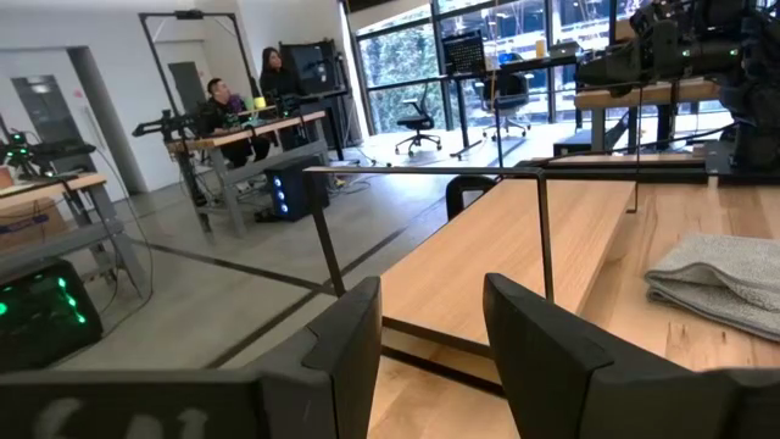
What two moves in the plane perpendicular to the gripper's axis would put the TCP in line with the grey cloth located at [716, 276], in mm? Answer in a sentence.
The alignment correction needed for the grey cloth located at [716, 276] in the end effector's frame is 274 mm right and 106 mm down.
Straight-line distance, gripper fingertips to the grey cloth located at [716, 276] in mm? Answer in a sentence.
The gap from the gripper tips to the grey cloth is around 363 mm.
